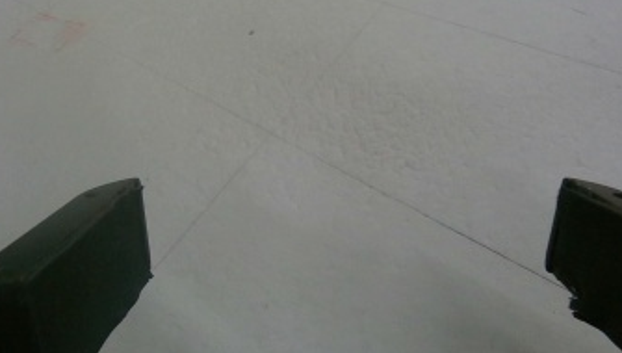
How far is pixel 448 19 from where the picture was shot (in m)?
0.196

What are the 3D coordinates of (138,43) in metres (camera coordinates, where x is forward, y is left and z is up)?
(0.223, 0.097, 0.075)

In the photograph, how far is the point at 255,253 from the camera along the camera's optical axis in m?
0.152

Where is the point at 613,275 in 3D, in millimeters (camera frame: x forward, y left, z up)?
(75, -56, -18)

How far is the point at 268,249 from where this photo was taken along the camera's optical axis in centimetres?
15.2

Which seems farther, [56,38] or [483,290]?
[56,38]

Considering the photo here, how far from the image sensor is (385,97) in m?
0.178

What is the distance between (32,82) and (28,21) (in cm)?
6.1

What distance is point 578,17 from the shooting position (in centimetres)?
18.4

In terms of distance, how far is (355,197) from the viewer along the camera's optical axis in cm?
15.7

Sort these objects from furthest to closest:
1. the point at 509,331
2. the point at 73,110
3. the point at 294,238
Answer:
the point at 73,110
the point at 294,238
the point at 509,331

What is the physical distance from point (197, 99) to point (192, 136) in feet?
0.072

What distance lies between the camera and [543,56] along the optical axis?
0.176 m

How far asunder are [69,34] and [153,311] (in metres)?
0.184

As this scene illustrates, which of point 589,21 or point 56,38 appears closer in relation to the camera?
point 589,21

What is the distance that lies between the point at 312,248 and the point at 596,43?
15.3 centimetres

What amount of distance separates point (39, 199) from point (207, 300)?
0.318ft

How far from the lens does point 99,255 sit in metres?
0.070

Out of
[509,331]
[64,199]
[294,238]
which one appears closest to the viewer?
[509,331]

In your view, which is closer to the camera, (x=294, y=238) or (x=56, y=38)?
(x=294, y=238)

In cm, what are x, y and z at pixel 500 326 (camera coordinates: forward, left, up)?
(12.7, -5.9, -4.7)

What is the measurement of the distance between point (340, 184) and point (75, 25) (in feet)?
0.654

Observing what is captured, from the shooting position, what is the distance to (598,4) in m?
0.186
